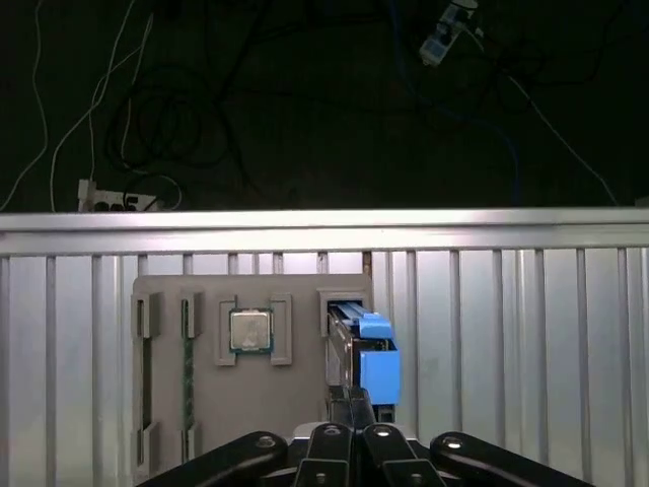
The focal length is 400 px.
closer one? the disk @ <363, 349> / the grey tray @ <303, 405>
That would be the disk.
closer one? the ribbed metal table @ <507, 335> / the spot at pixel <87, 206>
That would be the ribbed metal table @ <507, 335>.
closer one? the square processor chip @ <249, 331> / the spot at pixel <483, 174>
That would be the square processor chip @ <249, 331>.
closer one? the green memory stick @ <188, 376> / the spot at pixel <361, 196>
That would be the green memory stick @ <188, 376>.
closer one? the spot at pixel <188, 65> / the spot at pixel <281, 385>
That would be the spot at pixel <281, 385>.
